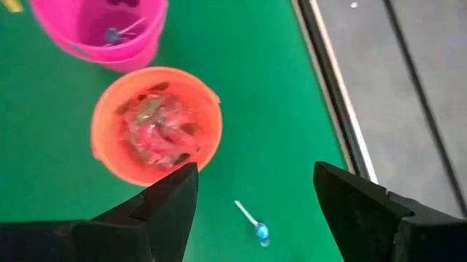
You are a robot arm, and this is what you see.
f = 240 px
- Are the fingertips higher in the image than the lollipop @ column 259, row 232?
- Yes.
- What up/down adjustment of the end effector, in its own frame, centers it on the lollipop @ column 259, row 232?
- Looks like 24.6 centimeters down.
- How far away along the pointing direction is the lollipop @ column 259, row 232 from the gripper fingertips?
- Roughly 21.9 centimeters.
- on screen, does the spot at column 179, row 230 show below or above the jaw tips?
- The spot at column 179, row 230 appears below the jaw tips in the photo.
